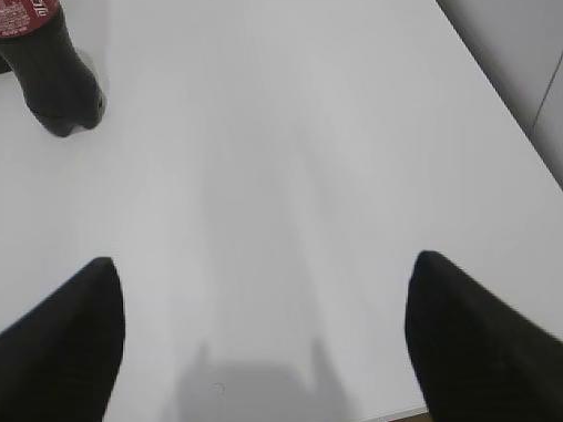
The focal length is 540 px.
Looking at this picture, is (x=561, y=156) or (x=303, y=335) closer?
(x=303, y=335)

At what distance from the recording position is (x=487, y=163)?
0.41 meters

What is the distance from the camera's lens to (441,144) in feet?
1.38

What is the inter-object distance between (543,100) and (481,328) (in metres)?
0.40

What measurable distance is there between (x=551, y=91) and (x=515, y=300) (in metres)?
0.17

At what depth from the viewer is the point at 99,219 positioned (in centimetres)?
41.1

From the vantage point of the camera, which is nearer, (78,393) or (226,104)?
(78,393)

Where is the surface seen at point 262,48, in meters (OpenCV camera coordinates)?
(-0.018, -0.152, 0.501)

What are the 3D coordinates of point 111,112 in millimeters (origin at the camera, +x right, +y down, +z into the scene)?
(-149, -86, 471)

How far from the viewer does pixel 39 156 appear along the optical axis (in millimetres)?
450

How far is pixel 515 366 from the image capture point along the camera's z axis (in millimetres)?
77

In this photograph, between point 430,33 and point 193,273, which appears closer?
point 193,273

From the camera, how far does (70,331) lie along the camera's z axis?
0.09 metres

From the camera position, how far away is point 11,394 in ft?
0.24

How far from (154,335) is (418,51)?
32.5cm

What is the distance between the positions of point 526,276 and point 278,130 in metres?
0.21

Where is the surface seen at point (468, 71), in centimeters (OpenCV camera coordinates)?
(15.9, -11.9, 46.2)

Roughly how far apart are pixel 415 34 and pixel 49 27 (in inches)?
12.15

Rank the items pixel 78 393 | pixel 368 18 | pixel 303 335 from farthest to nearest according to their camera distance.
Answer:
pixel 368 18 → pixel 303 335 → pixel 78 393

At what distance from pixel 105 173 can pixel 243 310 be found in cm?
16.7

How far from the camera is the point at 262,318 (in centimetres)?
35.8

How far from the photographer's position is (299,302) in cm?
36.1

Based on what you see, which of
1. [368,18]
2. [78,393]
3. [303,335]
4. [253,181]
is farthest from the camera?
[368,18]
